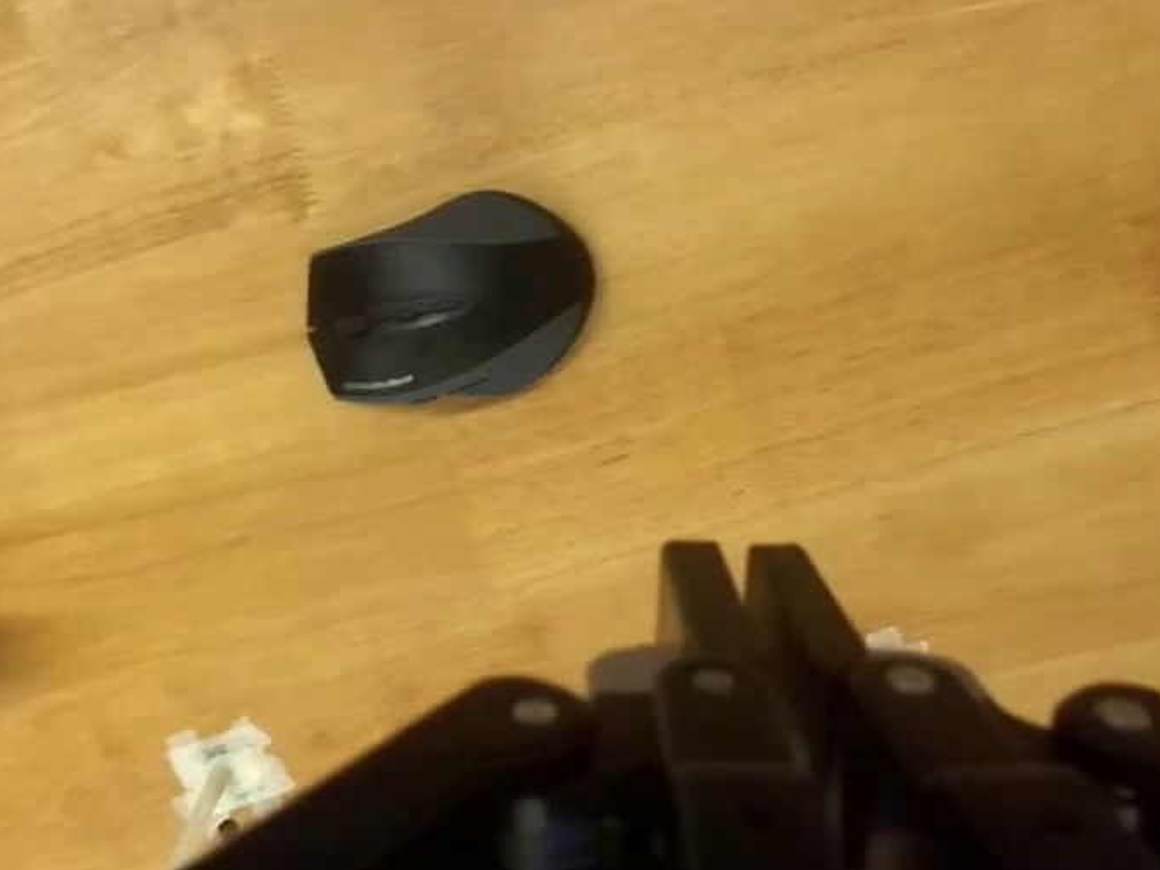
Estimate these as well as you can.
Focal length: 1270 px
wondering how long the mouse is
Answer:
close to 104 mm
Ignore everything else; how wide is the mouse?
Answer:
About 68 mm.
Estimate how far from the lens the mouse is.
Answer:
About 431 mm from the camera.
